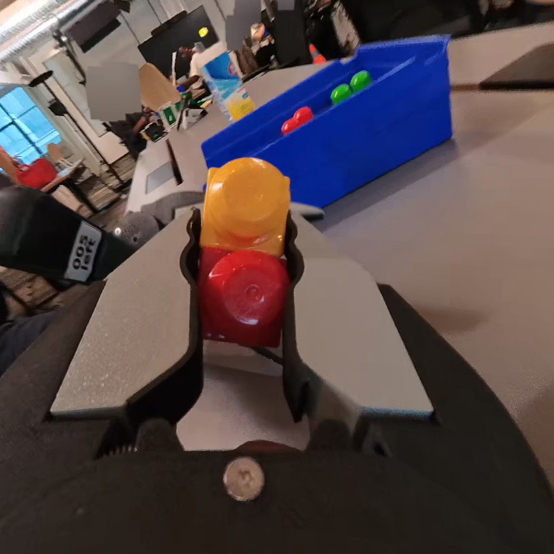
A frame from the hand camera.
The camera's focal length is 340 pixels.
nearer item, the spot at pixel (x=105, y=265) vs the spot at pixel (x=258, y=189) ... the spot at pixel (x=258, y=189)
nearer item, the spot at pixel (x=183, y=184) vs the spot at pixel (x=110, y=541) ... the spot at pixel (x=110, y=541)
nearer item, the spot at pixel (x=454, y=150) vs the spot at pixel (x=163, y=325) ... the spot at pixel (x=163, y=325)
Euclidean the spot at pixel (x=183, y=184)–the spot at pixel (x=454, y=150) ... 0.591 m
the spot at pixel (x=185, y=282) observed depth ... 0.091 m
